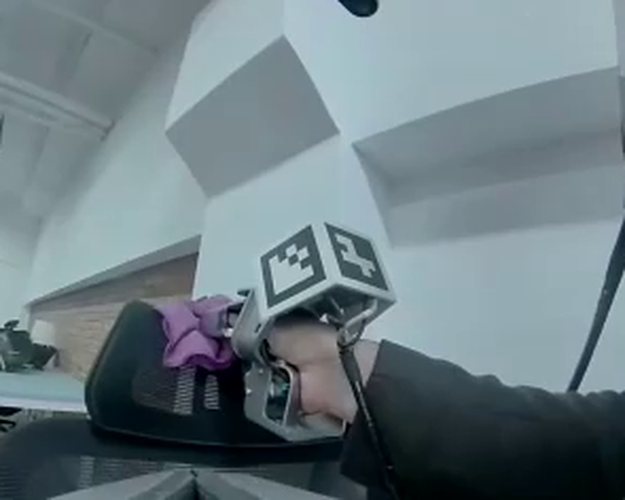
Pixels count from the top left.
farther item, the white table seen at (11, 393) vs the surface at (386, 458): the white table seen at (11, 393)
the surface at (198, 140) distance from viewpoint: 76.9 cm
farther object (the surface at (420, 335) | the surface at (41, 130)): the surface at (41, 130)
the surface at (276, 284) observed depth: 25.7 cm
est. distance the surface at (367, 354) to the white table seen at (11, 393): 149.8 cm
depth reading for the surface at (367, 354): 24.0 cm
the surface at (210, 189) distance to camera: 84.2 cm
